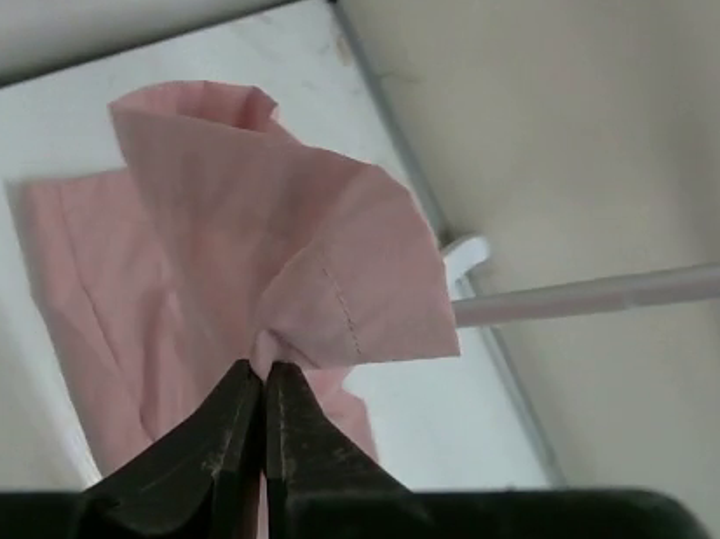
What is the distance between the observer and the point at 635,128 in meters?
0.607

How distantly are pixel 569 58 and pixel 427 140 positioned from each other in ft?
0.557

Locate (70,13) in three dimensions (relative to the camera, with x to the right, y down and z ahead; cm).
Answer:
(-19.7, -17.5, 45.2)

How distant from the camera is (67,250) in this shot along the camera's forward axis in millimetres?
469

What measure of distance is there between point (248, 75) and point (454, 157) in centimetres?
23.5

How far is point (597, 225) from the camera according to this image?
66.6 cm

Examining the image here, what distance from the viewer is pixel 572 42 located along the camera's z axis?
1.986ft

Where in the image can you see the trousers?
(253, 220)

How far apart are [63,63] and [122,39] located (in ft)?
0.175

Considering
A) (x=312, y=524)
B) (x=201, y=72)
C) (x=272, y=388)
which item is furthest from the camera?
(x=201, y=72)

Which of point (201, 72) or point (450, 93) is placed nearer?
point (201, 72)

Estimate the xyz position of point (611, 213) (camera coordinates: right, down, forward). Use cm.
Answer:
(22.9, -5.1, 65.3)

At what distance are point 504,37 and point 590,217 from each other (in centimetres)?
18.4

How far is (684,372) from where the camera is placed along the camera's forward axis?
0.680 m

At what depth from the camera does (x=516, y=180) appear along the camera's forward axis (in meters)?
0.696

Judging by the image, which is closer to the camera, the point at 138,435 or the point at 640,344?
the point at 138,435

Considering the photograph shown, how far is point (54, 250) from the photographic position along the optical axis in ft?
1.522

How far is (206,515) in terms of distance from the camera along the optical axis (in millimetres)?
66
